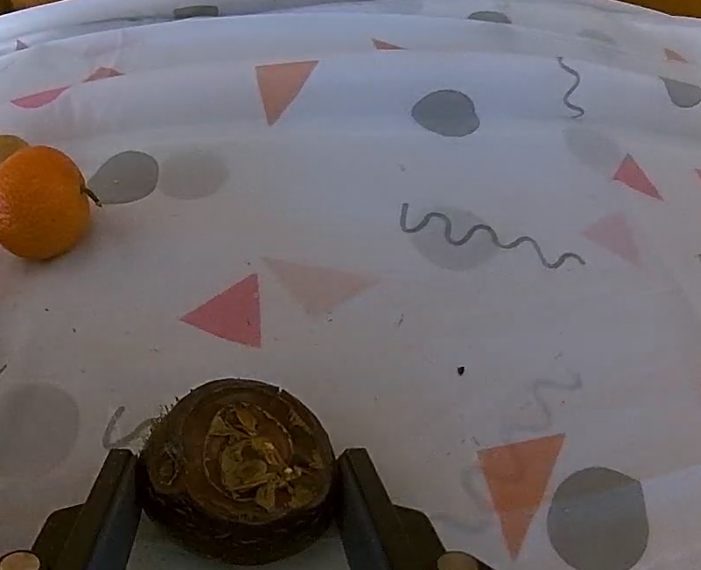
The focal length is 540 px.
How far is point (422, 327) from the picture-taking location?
0.510ft

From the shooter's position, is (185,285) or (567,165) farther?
(567,165)

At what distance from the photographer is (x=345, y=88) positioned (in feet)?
0.706

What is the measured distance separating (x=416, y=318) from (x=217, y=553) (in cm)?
8.7

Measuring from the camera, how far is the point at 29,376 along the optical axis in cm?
13.4

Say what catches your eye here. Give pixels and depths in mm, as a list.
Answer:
- patterned cloth (424, 321): 157 mm
- dark brown round fruit (240, 479): 101 mm
- orange (38, 203): 150 mm

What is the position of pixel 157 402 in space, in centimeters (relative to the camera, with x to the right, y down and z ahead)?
(-5.0, 3.1, 13.3)

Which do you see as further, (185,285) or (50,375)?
(185,285)

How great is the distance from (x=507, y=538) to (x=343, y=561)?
0.129 feet

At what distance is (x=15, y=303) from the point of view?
15.1cm

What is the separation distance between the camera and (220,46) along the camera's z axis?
0.270m

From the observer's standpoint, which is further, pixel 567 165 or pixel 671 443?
pixel 567 165

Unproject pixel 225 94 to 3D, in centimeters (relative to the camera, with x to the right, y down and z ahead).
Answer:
(-4.9, -8.0, 20.9)

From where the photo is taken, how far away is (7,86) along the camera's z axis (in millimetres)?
251

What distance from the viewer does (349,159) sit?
0.678 ft

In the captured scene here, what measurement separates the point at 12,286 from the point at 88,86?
0.325ft

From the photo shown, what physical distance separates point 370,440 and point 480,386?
0.114 ft

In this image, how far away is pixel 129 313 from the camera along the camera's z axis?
15.3 cm
